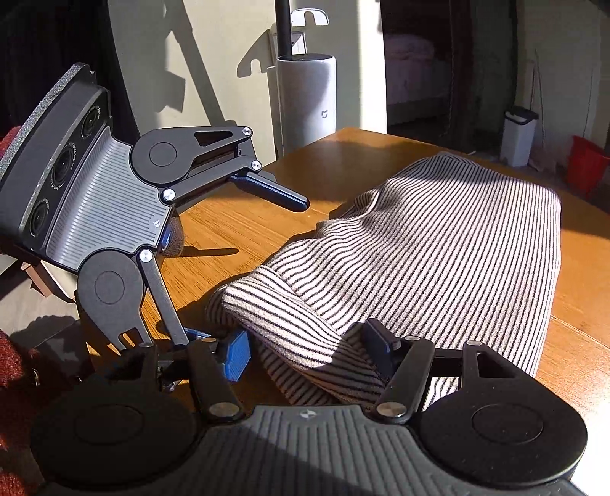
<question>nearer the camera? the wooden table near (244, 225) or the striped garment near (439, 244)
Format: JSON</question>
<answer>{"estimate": "striped garment"}</answer>
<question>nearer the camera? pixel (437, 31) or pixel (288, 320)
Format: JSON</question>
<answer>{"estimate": "pixel (288, 320)"}</answer>
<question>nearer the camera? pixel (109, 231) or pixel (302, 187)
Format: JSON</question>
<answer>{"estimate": "pixel (109, 231)"}</answer>
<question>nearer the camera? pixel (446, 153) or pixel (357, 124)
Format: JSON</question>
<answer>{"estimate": "pixel (446, 153)"}</answer>
